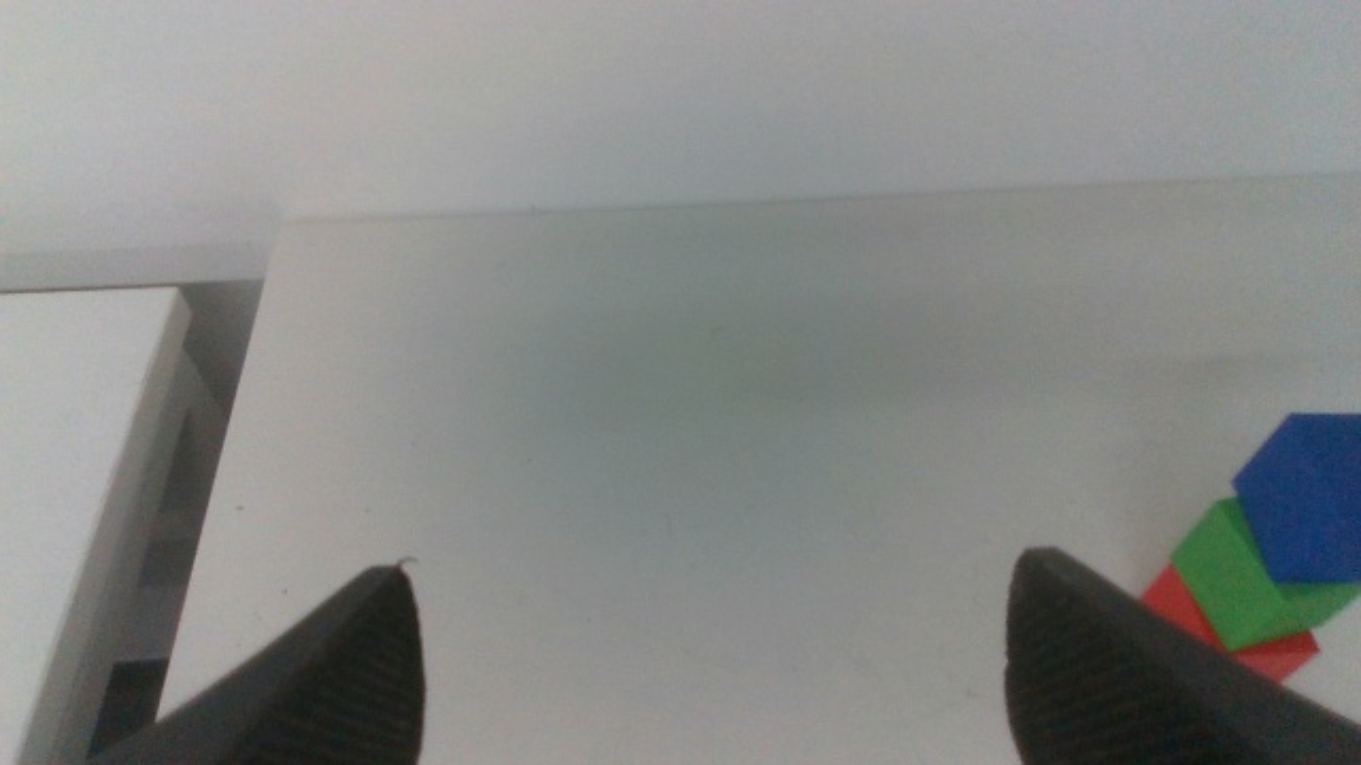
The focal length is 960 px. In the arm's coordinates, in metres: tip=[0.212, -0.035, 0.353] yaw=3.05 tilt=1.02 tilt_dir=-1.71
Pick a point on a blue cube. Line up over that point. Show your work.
Blue cube: at (1308, 494)
Going straight down, the gripper lands: below the picture
Error right in the picture ≈ 0.249 m
Error up in the picture ≈ 0.140 m
Picture right, in the arm's axes = (cos(yaw), sin(yaw)) = (cos(3.05), sin(3.05)) = (-0.996, 0.091)
Picture up, in the arm's axes = (-sin(yaw), cos(yaw)) = (-0.091, -0.996)
Move = error right × picture right + error up × picture up = 0.249 × (-0.996, 0.091) + 0.140 × (-0.091, -0.996) = (-0.261, -0.117) m
New position = tip + move = (0.212, -0.035) + (-0.261, -0.117) = (-0.049, -0.152) m
Length of the move = √((-0.261)² + (-0.117)²) = 0.286 m
Already lined up (within 0.02 m)? 0.286 ≥ 0.02, so no
